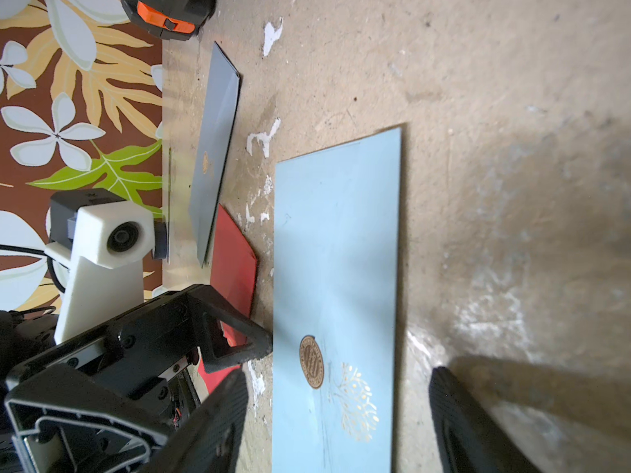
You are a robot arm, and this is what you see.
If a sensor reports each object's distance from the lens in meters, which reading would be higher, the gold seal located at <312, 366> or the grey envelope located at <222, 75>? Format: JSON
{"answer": "the grey envelope"}
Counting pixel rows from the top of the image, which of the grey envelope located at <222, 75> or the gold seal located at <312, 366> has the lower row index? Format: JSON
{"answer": "the grey envelope"}
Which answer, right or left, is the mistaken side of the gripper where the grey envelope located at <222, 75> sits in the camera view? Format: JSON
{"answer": "right"}
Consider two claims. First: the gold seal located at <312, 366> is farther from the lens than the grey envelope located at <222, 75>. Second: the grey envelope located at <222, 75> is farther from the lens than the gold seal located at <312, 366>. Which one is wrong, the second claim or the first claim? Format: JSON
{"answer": "the first claim"}
